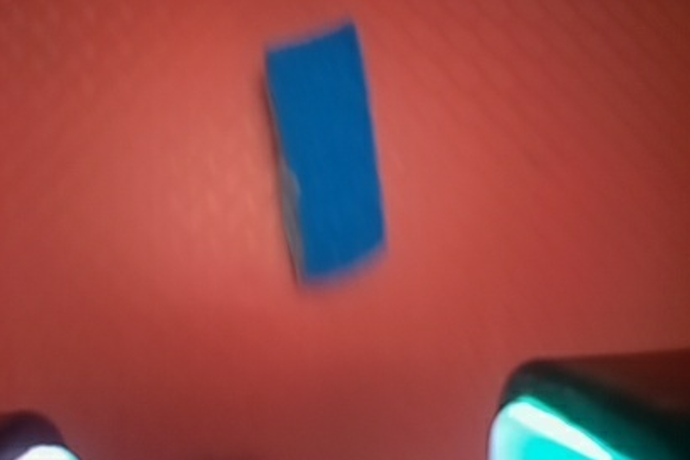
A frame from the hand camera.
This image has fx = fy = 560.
What's the actual width across the blue sponge near [332, 195]? A rough figure will do. ~26 mm
What is the direct line distance between the blue sponge near [332, 195] and the red tray near [31, 220]? A rough figure will do. ~94 mm
Check the length of the blue sponge near [332, 195]. A rough figure will do. ~66 mm
